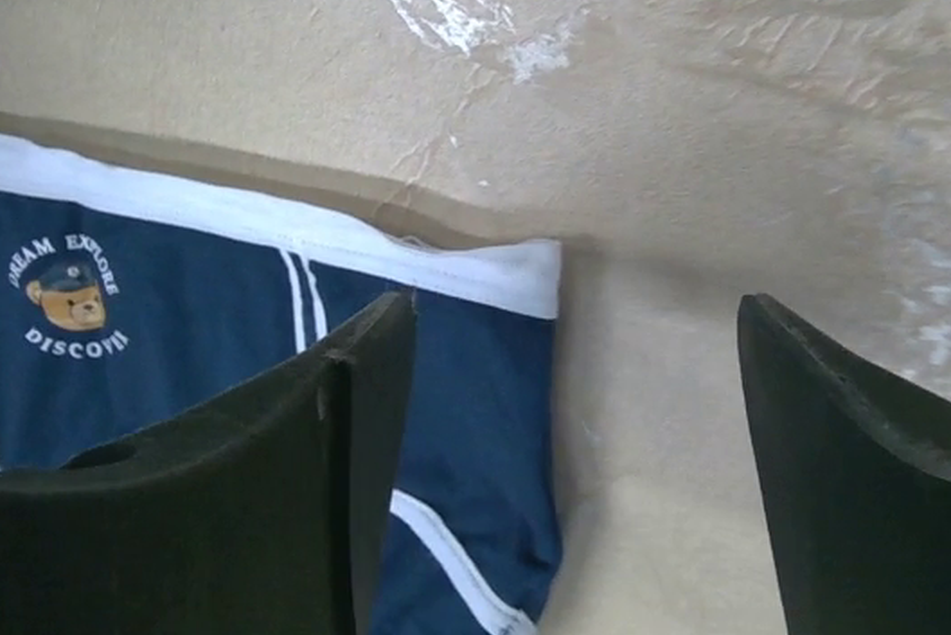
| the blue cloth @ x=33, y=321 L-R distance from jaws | left 0.16 meters |
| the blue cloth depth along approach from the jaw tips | 0.04 meters |
